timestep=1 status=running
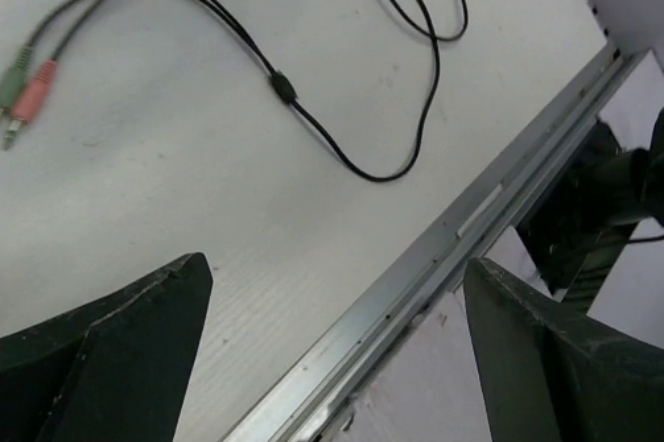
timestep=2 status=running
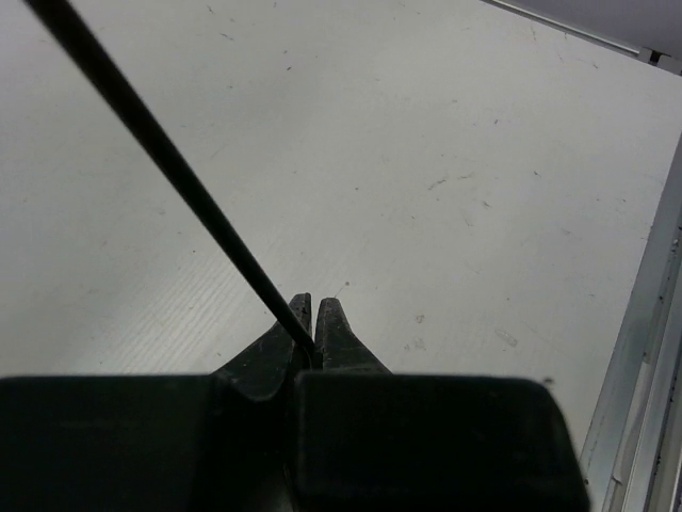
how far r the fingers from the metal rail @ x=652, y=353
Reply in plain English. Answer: 0.222 m, roughly.
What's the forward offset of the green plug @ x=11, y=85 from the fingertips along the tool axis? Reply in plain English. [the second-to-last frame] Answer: About 0.107 m, forward only.
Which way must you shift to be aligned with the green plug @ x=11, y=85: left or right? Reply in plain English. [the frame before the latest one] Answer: Hmm, left.
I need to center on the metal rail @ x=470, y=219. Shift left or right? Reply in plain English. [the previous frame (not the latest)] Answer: Right.
